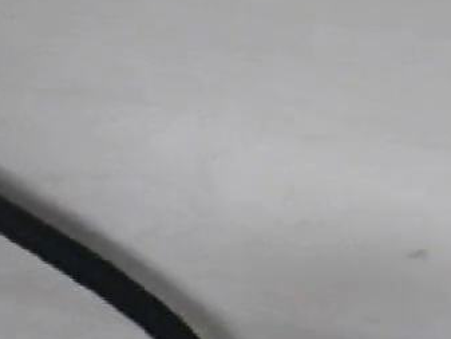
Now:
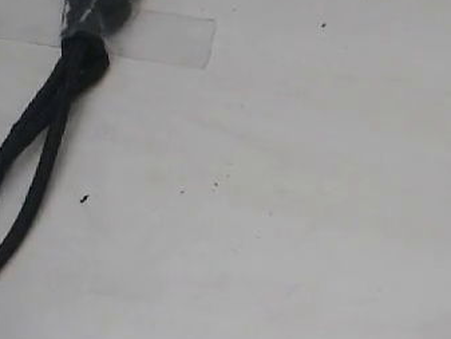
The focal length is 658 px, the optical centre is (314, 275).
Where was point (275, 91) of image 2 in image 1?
out of view
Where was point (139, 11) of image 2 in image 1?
out of view
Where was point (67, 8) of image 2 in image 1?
out of view
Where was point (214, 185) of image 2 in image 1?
out of view
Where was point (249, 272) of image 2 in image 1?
out of view
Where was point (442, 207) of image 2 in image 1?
out of view
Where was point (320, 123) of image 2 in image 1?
out of view
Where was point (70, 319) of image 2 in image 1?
out of view
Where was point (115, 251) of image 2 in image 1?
out of view
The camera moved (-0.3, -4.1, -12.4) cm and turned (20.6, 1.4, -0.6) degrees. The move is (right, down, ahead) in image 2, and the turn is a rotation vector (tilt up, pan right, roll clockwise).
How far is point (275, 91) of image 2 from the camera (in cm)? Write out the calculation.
Same point in image 1: out of view, so can't triangulate
Estimated depth ≈ 33.4 cm
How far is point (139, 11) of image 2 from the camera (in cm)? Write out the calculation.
Same point in image 1: out of view, so can't triangulate
Estimated depth ≈ 35.3 cm
